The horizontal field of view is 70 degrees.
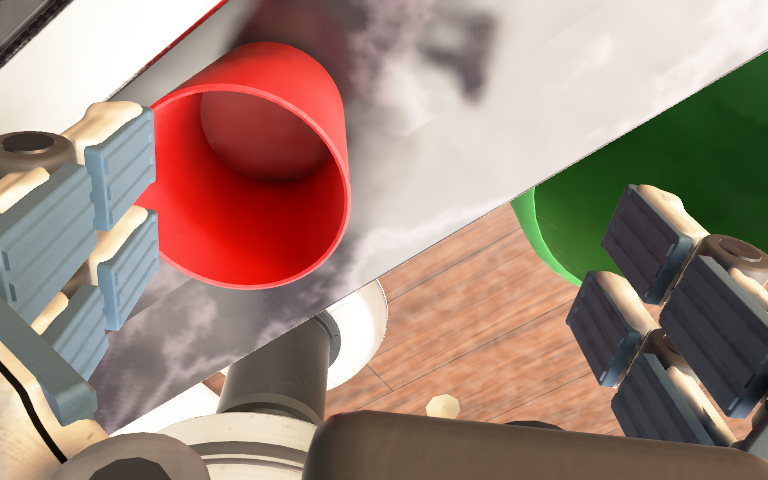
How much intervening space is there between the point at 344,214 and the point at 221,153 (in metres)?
0.091

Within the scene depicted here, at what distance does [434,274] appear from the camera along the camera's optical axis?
139.2 centimetres

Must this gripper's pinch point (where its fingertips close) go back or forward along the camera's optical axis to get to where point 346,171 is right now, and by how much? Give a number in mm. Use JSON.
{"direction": "forward", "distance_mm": 19}

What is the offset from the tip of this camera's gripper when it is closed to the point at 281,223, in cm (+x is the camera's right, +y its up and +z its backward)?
(-4.2, 0.3, -7.1)

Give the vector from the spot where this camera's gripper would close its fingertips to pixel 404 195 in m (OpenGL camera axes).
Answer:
(0.010, 0.018, -0.113)

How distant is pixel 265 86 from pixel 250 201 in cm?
8.1

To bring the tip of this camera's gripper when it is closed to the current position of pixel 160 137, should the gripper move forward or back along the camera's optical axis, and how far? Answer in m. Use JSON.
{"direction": "forward", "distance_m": 0.041}

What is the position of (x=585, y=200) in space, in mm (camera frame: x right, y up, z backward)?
(393, 77, -1067)

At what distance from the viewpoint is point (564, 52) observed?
230mm

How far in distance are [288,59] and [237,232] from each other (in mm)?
68

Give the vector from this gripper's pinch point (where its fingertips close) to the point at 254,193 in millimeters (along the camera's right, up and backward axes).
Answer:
(-57, 17, -88)

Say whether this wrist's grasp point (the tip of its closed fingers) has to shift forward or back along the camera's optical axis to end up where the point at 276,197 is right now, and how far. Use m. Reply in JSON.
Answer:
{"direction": "forward", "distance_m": 0.088}

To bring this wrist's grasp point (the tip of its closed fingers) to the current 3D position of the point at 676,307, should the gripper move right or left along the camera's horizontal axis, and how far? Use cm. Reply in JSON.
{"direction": "right", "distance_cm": 6.3}

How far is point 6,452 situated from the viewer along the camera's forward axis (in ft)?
0.186

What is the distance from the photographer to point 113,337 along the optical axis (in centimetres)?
30.5

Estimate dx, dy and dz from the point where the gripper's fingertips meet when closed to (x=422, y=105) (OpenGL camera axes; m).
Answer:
(0.017, 0.055, -0.090)

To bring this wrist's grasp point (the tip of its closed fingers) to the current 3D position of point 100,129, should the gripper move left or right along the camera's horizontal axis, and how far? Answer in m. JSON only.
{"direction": "left", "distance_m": 0.059}

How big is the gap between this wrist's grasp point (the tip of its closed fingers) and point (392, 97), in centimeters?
10.6

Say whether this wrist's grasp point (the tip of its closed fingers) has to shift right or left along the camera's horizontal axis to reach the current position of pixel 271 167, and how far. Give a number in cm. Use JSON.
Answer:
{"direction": "left", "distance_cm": 5.0}

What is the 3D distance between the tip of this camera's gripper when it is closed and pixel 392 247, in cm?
12.9
